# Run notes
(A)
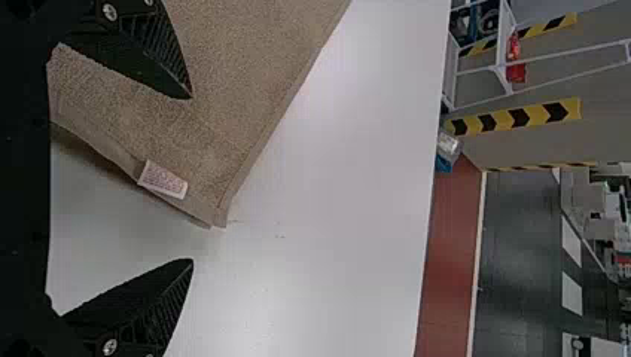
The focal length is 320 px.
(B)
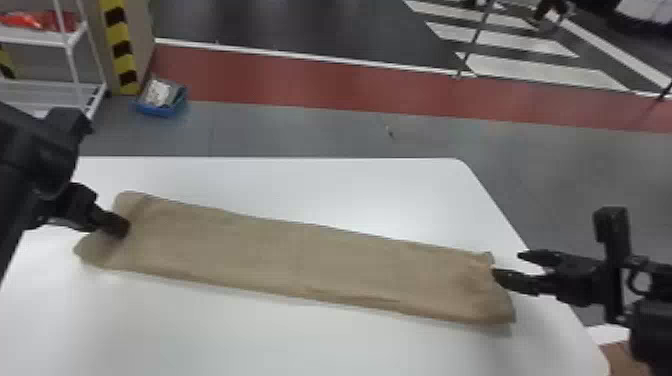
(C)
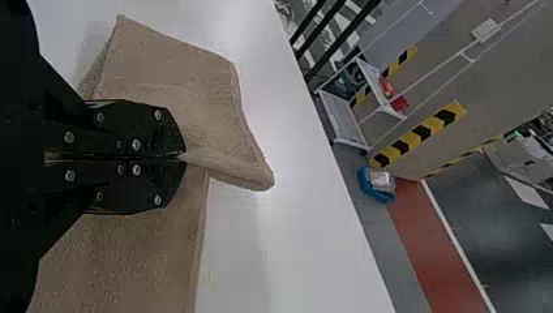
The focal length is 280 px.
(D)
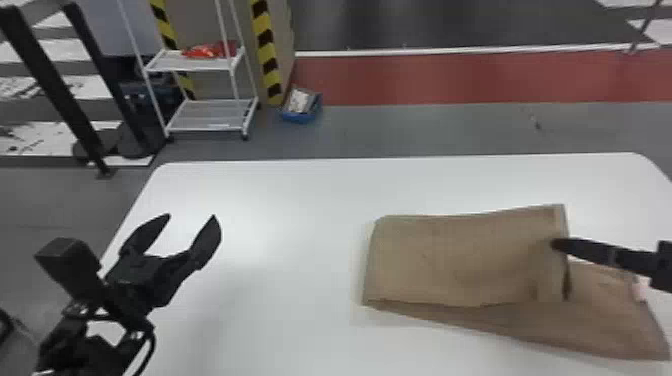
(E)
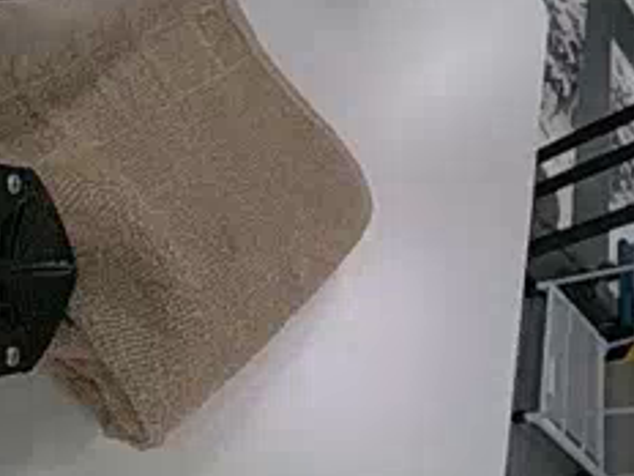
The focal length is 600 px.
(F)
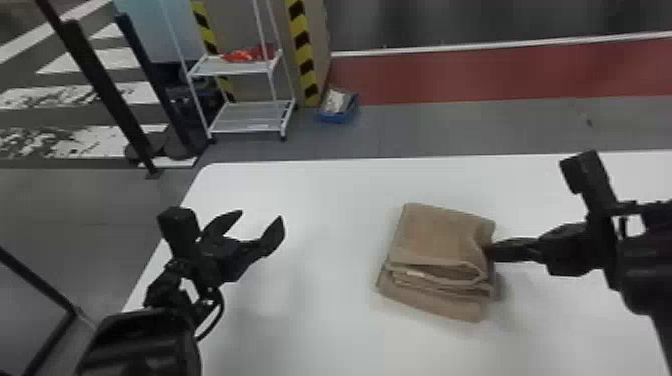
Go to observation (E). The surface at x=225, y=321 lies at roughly 23.7 cm from the camera.
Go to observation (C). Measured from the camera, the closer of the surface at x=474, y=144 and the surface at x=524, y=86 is the surface at x=524, y=86.
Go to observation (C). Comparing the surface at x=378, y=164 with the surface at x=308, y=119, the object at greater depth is the surface at x=378, y=164.
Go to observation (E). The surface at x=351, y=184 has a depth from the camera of 32.4 cm.
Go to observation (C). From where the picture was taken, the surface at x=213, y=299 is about 28.0 cm away.
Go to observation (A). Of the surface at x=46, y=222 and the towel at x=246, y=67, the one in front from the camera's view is the surface at x=46, y=222.
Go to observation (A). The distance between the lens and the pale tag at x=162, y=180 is 19.9 cm.
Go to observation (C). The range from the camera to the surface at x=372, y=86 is 203.9 cm.
